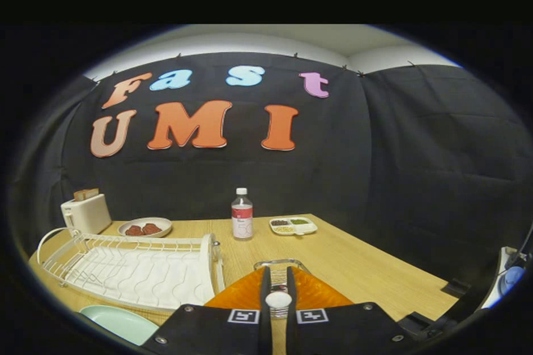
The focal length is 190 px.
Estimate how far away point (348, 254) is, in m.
0.461
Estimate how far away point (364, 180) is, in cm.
91.7
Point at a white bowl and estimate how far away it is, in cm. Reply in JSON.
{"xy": [144, 227], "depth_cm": 55.5}
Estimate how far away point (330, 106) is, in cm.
79.3
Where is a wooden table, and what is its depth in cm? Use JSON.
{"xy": [358, 259], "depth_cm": 42.7}
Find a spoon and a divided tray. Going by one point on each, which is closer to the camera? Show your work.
Spoon: pixel (278, 300), depth ~ 9.0 cm
Divided tray: pixel (293, 226), depth ~ 64.2 cm
Compare the depths: 9.0 < 64.2
Answer: spoon
